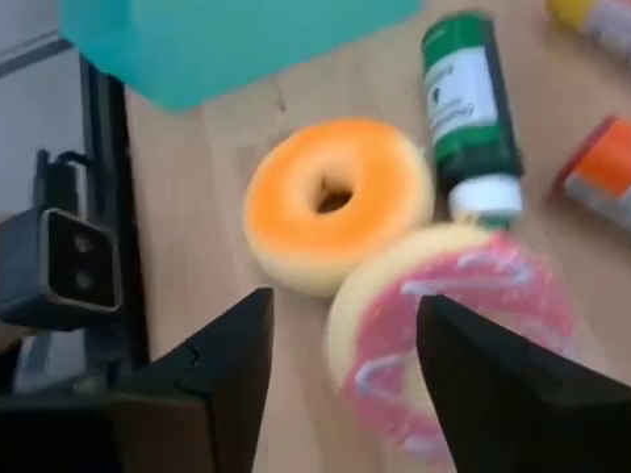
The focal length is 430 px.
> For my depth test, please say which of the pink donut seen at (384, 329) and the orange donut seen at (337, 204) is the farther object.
The orange donut.
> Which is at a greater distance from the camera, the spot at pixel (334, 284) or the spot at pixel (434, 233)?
The spot at pixel (334, 284).
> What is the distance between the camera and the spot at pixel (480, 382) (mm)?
Around 73 mm.
